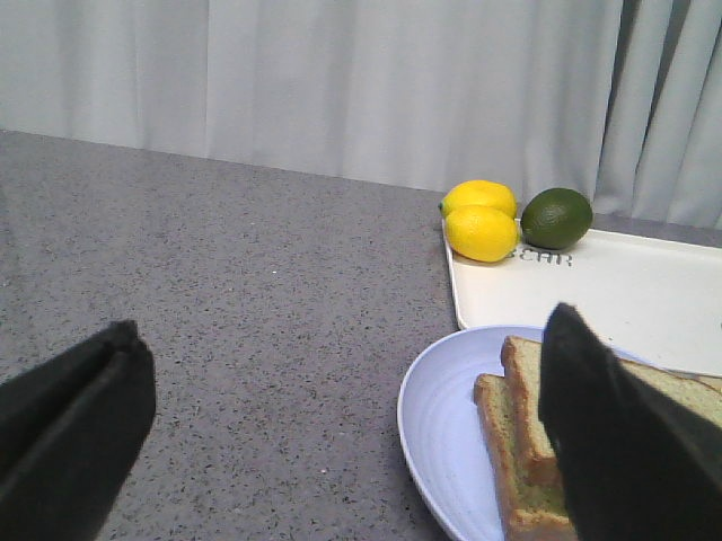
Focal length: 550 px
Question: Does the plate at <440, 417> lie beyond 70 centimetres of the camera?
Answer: nope

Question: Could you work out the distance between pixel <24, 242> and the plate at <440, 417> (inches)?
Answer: 15.4 inches

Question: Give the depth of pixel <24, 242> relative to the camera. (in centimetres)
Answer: 49.4 centimetres

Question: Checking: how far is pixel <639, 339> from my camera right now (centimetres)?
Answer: 47.6 centimetres

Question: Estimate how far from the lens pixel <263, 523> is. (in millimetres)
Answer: 281 millimetres

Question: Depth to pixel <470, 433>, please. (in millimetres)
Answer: 352 millimetres

